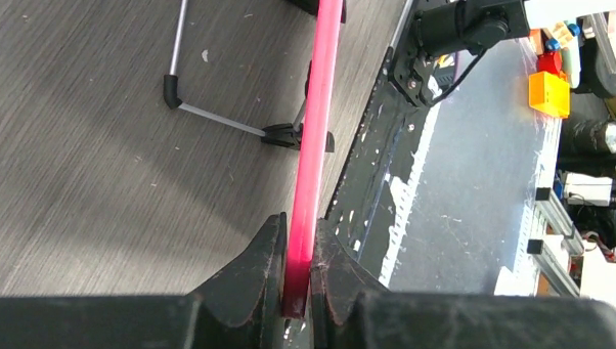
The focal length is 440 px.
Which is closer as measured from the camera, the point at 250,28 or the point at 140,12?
the point at 140,12

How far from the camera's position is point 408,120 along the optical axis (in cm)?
57.3

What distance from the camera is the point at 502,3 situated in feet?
1.571

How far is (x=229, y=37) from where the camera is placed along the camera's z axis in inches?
15.16

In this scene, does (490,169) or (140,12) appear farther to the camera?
(490,169)

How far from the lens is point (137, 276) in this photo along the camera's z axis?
31.8 centimetres

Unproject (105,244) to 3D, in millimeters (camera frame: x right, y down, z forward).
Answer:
(-140, 48, 303)

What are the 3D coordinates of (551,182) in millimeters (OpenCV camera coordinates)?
(520, 18, 950)

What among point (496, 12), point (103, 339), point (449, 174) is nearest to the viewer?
point (103, 339)

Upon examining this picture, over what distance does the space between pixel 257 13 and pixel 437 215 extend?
367mm

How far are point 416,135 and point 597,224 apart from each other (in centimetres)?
383.6

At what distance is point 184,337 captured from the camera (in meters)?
0.038

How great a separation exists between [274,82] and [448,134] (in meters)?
0.329

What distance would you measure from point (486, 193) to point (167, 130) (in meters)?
0.557

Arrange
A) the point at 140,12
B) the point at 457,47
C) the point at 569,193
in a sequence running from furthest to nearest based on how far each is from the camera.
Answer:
the point at 569,193 → the point at 457,47 → the point at 140,12

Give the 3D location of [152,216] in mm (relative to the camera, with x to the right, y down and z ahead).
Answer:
(-116, 31, 329)

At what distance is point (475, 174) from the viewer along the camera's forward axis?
2.294ft

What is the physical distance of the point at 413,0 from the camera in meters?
0.598

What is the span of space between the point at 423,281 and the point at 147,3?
45.3 cm

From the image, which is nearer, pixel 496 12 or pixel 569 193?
pixel 496 12

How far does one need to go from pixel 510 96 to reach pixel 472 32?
1.158 ft

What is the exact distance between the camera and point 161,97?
338mm

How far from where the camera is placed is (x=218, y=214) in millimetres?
369
